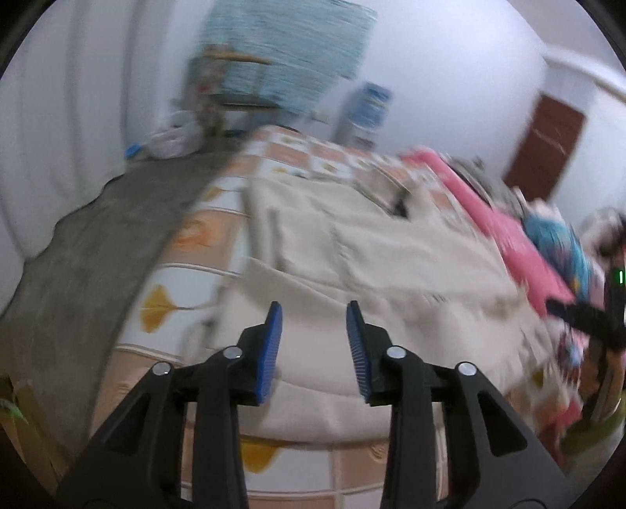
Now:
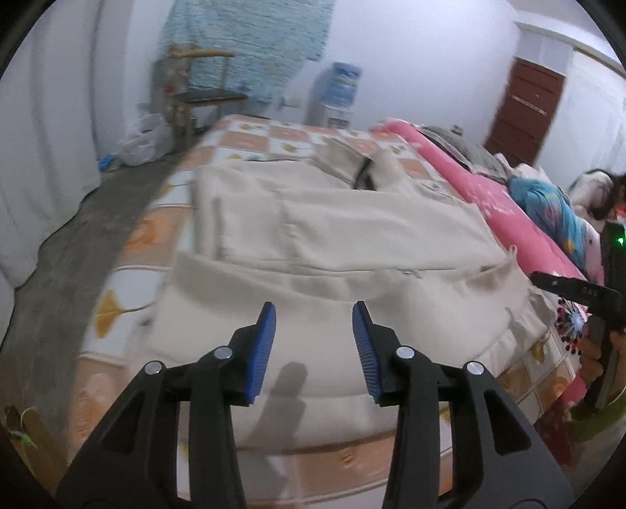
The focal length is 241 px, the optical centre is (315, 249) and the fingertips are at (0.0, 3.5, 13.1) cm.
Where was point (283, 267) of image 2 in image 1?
[336, 283]
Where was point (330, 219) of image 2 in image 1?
[373, 243]
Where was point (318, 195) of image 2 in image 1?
[363, 220]
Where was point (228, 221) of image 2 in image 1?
[286, 234]
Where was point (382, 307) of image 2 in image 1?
[418, 326]
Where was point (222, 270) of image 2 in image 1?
[288, 281]
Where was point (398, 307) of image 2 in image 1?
[430, 327]
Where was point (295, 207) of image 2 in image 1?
[345, 229]
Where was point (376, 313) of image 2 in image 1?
[412, 331]
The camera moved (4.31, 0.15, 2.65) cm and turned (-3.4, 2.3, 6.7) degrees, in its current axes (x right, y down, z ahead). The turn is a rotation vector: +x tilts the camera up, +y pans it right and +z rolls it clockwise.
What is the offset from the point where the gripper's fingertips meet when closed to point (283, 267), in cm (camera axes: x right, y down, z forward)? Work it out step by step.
Same point in image 1: (336, 283)
Lens distortion: small
With the camera's turn undone = (336, 283) rotated by (3.4, -2.3, -6.7) degrees = (329, 266)
Disparity in x = 329 − 283 = 46 px
Pixels from centre = 329 − 315 = 14 px
Depth = (focal length × move right − pixels from centre × move ahead) ÷ disparity = (241 × 4.31 − 14 × 2.65) ÷ 46 = (1038.71 − 37.1) ÷ 46 = 1001.61 ÷ 46 = 21.8 cm
Right of the camera = (x − centre x) × depth ÷ focal length = (283 − 315) × 21.8 ÷ 241 = -2.9 cm
Down from the camera = (y − centre y) × depth ÷ focal length = (267 − 249) × 21.8 ÷ 241 = 1.6 cm
Offset = (right, down, depth) − fingertips = (-2.9, 1.6, 21.8) − (0.0, 3.5, 13.1) = (-2.9, -1.9, 8.7) cm
Is that point where the fingertips would close? no
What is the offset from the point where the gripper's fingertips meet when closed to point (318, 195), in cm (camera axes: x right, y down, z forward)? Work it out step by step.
Same point in image 1: (363, 220)
Lens distortion: small
With the camera's turn undone = (363, 220) rotated by (3.4, -2.3, -6.7) degrees = (349, 201)
Disparity in x = 349 − 318 = 31 px
Pixels from centre = 349 − 315 = 34 px
Depth = (focal length × move right − pixels from centre × move ahead) ÷ disparity = (241 × 4.31 − 34 × 2.65) ÷ 31 = (1038.71 − 90.1) ÷ 31 = 948.61 ÷ 31 = 30.6 cm
Right of the camera = (x − centre x) × depth ÷ focal length = (318 − 315) × 30.6 ÷ 241 = 0.4 cm
Down from the camera = (y − centre y) × depth ÷ focal length = (195 − 249) × 30.6 ÷ 241 = -6.9 cm
Offset = (right, down, depth) − fingertips = (0.4, -6.9, 30.6) − (0.0, 3.5, 13.1) = (0.4, -10.4, 17.5) cm
Is that point where the fingertips would close? no
